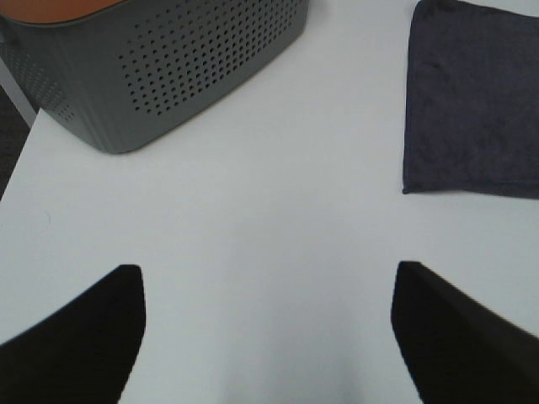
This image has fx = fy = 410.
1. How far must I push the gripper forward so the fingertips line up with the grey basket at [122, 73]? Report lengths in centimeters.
The remaining forward travel before the fingers are even with the grey basket at [122, 73] is 27.3 centimeters.
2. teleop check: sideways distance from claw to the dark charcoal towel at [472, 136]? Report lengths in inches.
The lateral move that lines the hand up with the dark charcoal towel at [472, 136] is 9.3 inches to the right.
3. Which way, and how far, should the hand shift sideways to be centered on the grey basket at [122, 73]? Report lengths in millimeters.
The TCP must translate sideways to align with the grey basket at [122, 73], by 122 millimeters to the left.
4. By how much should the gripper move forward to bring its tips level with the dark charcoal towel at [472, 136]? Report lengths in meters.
Only counting the approach direction, the dark charcoal towel at [472, 136] is forward of the fingertip plane by 0.354 meters.
